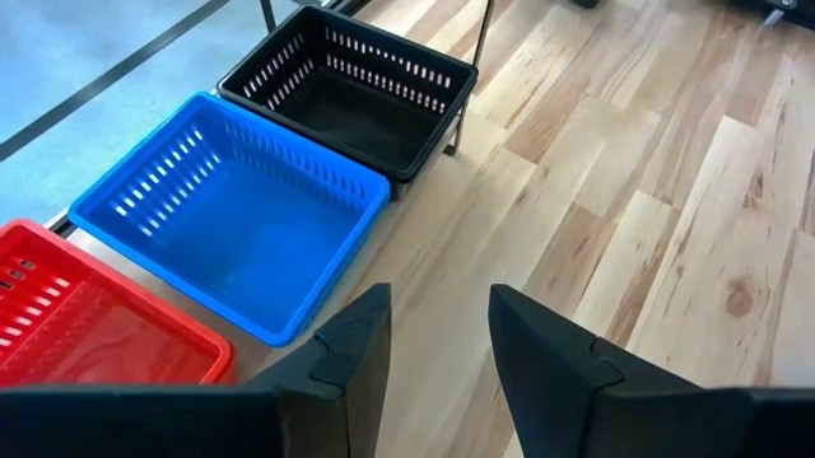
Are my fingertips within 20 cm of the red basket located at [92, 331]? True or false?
false
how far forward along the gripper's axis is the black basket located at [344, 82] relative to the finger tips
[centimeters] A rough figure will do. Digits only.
33
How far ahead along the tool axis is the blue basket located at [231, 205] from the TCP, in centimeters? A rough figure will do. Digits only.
23
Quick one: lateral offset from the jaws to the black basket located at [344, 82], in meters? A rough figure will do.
left: 0.08
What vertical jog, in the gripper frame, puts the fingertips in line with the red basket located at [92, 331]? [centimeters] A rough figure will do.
down: 11
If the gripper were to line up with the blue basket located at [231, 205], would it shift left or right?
left
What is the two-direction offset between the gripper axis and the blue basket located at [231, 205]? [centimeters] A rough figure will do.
left: 16, down: 4
